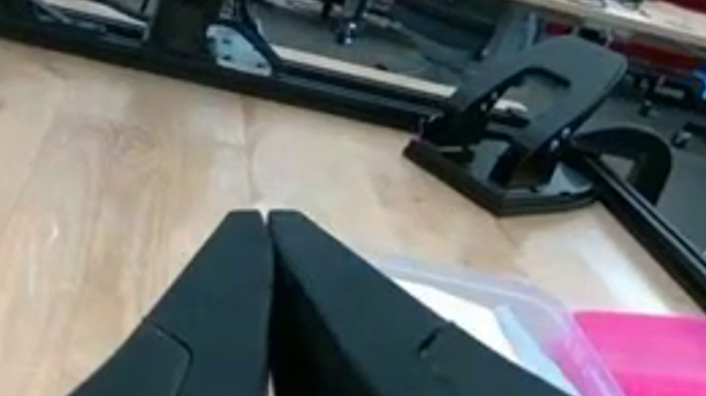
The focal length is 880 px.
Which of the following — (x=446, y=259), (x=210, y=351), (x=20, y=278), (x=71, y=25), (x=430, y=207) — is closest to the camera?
(x=210, y=351)

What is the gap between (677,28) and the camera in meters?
2.689

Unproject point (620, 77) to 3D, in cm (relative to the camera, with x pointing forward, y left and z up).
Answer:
(70.6, -19.6, 9.3)

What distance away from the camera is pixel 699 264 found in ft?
2.139

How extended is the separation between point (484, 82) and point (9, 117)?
376 mm

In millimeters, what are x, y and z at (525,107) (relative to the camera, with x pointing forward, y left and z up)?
(736, -133, 74)

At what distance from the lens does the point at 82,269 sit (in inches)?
17.02

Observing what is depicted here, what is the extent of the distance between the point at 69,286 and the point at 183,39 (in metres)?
0.367

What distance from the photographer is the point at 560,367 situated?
0.467 metres

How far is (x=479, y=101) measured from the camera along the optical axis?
0.725m

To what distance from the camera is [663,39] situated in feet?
8.652

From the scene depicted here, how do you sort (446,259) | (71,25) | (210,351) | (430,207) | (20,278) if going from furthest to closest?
1. (71,25)
2. (430,207)
3. (446,259)
4. (20,278)
5. (210,351)

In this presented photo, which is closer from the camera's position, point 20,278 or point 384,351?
point 384,351

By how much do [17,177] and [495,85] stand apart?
0.392 metres

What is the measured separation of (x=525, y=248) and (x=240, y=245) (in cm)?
55.7

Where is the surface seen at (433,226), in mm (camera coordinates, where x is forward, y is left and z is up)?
(620, -50, -18)

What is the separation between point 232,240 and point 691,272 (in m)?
0.605

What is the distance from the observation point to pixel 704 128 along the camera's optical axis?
15.091 ft

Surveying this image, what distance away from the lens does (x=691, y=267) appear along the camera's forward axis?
65.5 centimetres

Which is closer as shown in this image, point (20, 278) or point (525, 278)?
point (20, 278)

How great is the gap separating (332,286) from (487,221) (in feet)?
1.916

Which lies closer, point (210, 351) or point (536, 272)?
point (210, 351)

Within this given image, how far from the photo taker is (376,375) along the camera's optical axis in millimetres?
69
